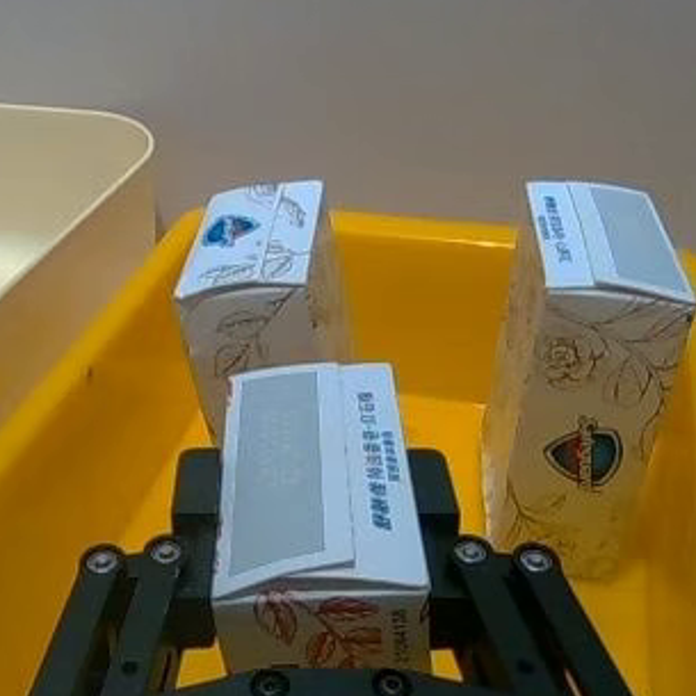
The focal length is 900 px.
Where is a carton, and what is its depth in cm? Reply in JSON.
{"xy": [322, 583], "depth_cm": 14.4}
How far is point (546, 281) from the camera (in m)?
0.213
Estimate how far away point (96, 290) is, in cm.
33.2
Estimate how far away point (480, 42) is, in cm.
33.9
